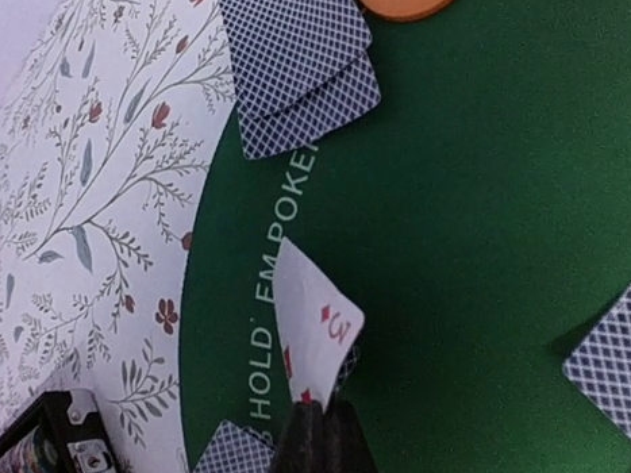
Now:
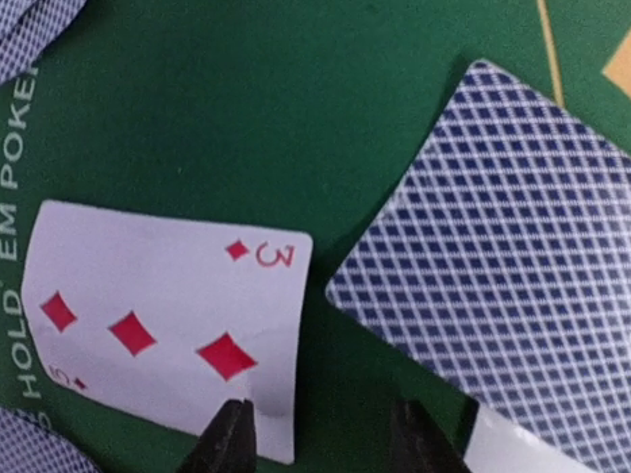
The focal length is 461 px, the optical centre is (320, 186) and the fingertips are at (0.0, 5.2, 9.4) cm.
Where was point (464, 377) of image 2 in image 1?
out of view
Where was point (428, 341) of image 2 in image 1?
[625, 411]
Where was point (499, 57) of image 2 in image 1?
out of view
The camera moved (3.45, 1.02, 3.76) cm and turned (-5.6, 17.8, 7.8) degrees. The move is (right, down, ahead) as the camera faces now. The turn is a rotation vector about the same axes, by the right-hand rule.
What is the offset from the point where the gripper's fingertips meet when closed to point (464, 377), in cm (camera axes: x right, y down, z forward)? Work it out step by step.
In image 1: out of view, so can't triangulate
Depth by eye: about 8.4 cm
Right of the camera: about 2.9 cm
Down from the camera: about 3.8 cm
Offset = (right, down, depth) - fingertips = (2.9, 3.8, 8.4) - (0.0, 5.2, 9.4) = (2.9, -1.4, -1.0) cm
Between the fingers? maybe
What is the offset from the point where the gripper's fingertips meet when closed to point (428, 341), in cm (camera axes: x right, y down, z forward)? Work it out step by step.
In image 1: (625, 411)
Lens distortion: too large to triangulate
Depth by eye: about 8.7 cm
Right of the camera: about 2.2 cm
Down from the camera: about 3.1 cm
Offset = (right, down, depth) - fingertips = (2.2, 3.1, 8.7) - (0.0, 5.2, 9.4) = (2.2, -2.1, -0.7) cm
Between the fingers? no
